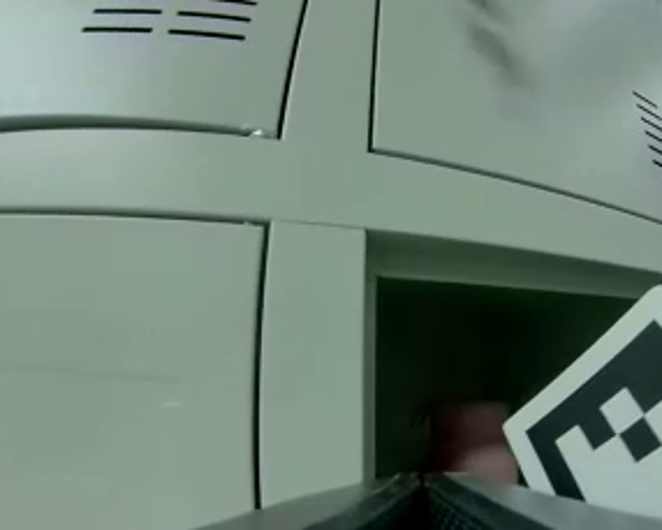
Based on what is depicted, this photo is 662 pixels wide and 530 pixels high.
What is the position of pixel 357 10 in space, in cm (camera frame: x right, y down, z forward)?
(0.7, -11.2, 13.8)

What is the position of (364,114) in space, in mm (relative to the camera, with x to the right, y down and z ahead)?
(11, -55, 124)

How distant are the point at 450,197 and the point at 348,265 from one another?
46mm

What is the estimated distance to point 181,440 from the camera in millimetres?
88

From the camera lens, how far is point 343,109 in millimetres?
123

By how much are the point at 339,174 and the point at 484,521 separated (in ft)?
0.360

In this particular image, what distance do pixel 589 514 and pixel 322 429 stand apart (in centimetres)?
7.5

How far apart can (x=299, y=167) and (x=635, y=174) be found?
0.581ft

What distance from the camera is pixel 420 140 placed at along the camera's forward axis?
0.409 ft

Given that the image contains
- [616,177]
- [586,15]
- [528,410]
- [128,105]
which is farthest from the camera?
[586,15]

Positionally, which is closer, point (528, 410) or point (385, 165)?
point (528, 410)

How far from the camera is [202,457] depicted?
0.088 metres

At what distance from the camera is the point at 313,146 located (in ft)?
0.383

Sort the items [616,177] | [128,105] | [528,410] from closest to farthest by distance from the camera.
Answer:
[528,410] → [128,105] → [616,177]

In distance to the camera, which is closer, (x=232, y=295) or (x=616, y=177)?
(x=232, y=295)

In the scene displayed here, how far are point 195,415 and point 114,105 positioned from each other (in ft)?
0.336

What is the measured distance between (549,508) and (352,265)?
0.291 feet

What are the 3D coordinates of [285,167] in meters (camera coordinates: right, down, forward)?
(-0.015, -0.031, 0.113)

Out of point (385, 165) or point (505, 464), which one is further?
point (505, 464)

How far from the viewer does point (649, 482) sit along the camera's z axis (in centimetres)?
5.0

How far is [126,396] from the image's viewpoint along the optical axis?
0.293 ft

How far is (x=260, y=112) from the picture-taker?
0.117 m

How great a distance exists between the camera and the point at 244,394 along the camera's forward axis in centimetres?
9.4
